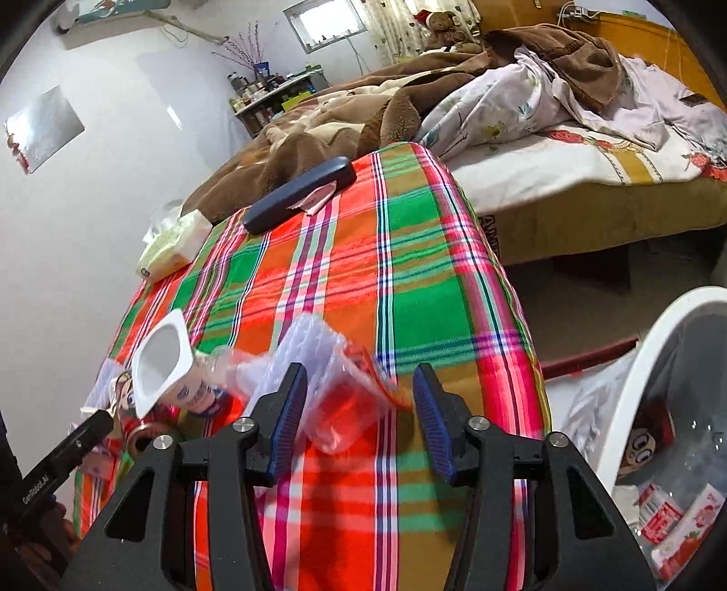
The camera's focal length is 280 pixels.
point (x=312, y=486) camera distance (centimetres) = 12
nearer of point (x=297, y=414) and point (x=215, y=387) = point (x=297, y=414)
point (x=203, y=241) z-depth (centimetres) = 40
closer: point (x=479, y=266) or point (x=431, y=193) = point (x=479, y=266)
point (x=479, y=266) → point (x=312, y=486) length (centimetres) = 16
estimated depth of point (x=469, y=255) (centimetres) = 17
